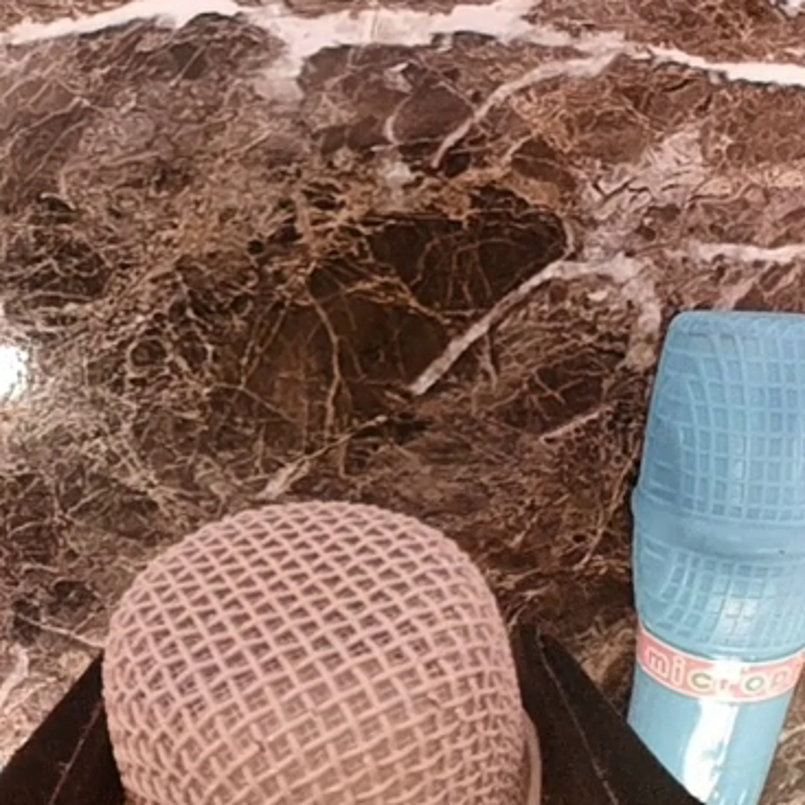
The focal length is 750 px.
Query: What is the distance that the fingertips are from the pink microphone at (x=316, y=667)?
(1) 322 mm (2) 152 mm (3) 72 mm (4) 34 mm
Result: 4
